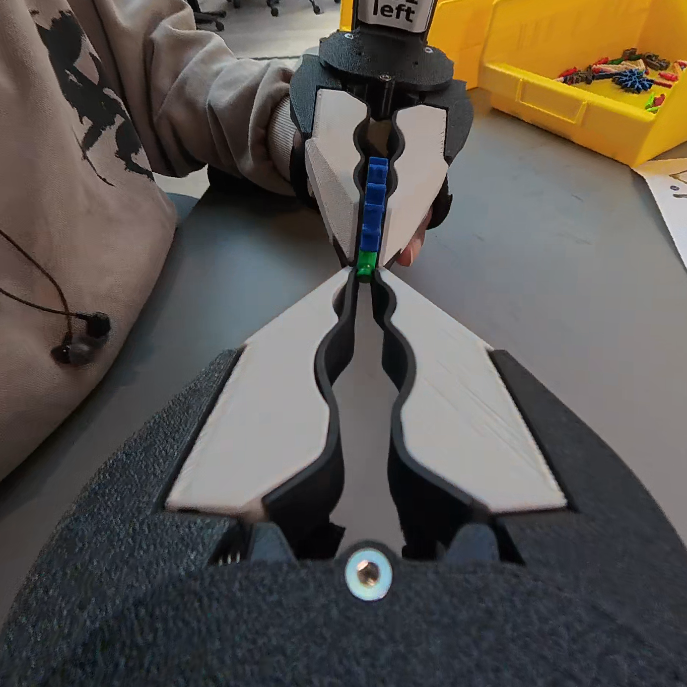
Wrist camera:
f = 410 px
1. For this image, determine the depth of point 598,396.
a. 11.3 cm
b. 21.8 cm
b
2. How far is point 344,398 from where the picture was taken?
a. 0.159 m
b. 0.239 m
b
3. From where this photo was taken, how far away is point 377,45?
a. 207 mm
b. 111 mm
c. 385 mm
a
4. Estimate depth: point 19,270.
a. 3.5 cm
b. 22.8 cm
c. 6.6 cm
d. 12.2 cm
b
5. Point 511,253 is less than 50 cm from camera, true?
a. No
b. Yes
b
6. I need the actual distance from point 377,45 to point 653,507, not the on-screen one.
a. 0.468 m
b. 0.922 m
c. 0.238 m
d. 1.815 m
c
